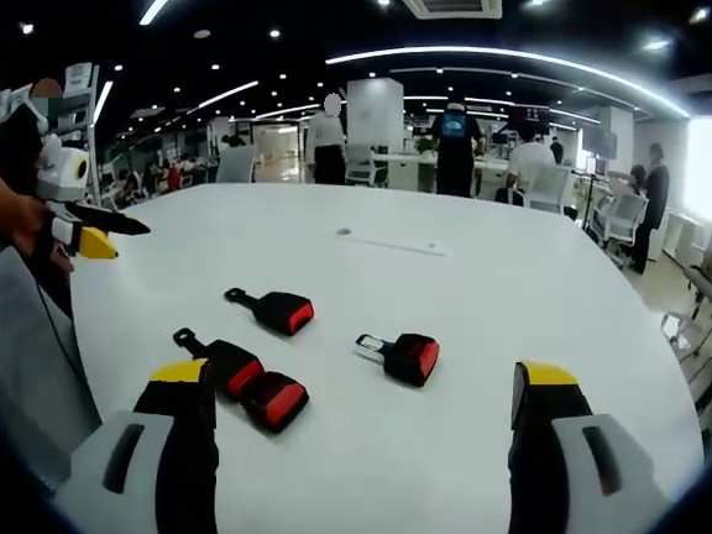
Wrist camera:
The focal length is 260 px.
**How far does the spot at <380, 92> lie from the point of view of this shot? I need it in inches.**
166.5

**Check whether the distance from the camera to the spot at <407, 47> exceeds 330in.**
nope

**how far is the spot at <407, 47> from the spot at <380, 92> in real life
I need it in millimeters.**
1096

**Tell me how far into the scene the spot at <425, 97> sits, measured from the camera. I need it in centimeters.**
534.9

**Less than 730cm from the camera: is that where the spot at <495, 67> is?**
yep

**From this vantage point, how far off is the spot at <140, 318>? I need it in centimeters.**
32.5

